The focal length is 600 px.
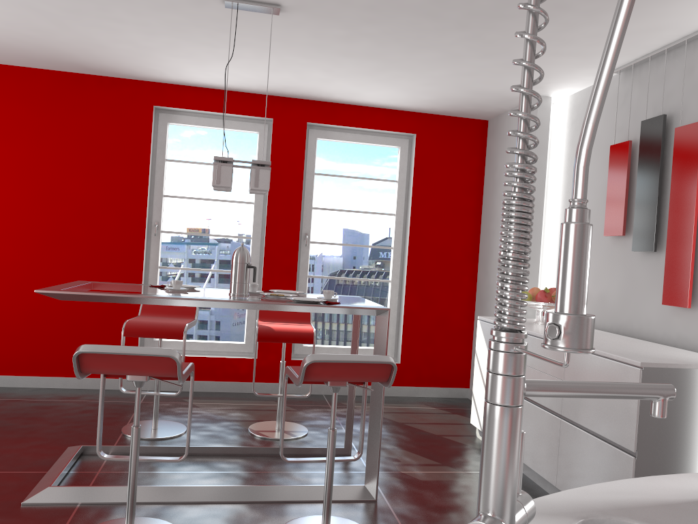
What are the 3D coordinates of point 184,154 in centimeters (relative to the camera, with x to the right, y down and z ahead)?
(-143, -93, 526)

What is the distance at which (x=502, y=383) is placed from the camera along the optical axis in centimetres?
63

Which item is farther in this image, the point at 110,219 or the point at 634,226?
the point at 110,219

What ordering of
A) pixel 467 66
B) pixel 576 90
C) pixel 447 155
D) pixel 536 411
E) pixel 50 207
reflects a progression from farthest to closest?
1. pixel 447 155
2. pixel 50 207
3. pixel 576 90
4. pixel 467 66
5. pixel 536 411

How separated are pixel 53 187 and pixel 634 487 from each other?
4963 mm

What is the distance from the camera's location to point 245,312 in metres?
5.39

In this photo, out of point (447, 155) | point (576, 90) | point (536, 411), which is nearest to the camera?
point (536, 411)

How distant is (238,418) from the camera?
14.6 ft

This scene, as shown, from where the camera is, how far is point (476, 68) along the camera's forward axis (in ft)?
13.7

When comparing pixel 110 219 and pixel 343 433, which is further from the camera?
pixel 110 219

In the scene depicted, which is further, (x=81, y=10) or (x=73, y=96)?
(x=73, y=96)

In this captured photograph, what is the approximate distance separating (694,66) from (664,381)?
1.85 m

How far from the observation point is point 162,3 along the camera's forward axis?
3.40 metres

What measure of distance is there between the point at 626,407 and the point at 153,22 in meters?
3.38

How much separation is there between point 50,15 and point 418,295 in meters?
3.58

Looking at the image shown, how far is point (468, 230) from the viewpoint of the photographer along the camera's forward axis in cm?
563

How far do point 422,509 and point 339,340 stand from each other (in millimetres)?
2588

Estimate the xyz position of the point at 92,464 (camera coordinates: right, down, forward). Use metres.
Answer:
(-1.43, 1.13, 3.36)

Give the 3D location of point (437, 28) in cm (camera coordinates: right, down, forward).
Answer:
(52, -135, 350)

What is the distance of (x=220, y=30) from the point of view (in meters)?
3.76

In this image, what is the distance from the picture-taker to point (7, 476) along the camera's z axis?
312 centimetres

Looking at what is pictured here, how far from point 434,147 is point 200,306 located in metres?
3.22

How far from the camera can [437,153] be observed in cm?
556
